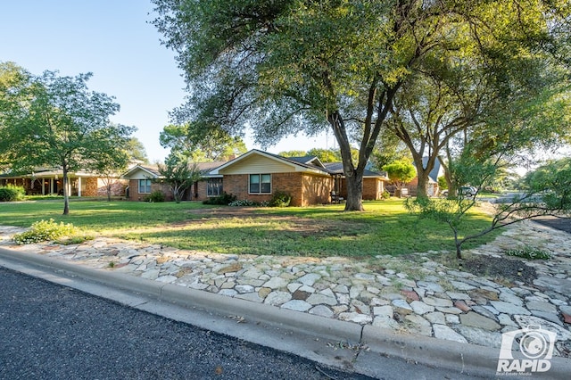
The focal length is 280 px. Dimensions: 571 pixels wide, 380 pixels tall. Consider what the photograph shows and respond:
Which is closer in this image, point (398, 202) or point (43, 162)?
point (43, 162)

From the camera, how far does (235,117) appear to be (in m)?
12.5

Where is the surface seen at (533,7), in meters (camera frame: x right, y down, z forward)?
(7.02, -5.17, 7.94)

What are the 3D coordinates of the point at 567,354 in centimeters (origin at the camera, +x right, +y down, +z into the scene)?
(223, 130, 221)

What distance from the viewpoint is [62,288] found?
3805mm

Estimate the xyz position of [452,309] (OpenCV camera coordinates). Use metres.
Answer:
(1.77, 1.26, 2.96)

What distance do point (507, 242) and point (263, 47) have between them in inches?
305

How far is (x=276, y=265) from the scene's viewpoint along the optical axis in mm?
4434

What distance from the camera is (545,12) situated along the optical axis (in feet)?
26.1

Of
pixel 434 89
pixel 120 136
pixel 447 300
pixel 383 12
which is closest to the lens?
pixel 447 300

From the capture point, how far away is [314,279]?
12.4 feet

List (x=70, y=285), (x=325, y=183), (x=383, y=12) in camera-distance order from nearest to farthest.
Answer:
(x=70, y=285)
(x=383, y=12)
(x=325, y=183)

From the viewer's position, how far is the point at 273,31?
851 cm

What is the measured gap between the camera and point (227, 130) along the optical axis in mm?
12914

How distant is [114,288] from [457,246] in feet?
17.7

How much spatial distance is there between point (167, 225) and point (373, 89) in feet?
31.6

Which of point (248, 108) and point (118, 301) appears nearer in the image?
point (118, 301)

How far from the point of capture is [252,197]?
18781 millimetres

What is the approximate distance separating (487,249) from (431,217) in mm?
2037

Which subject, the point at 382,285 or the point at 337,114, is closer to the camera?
the point at 382,285

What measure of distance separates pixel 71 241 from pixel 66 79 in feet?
25.7

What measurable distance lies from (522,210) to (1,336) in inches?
255

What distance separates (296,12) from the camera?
6.53 m
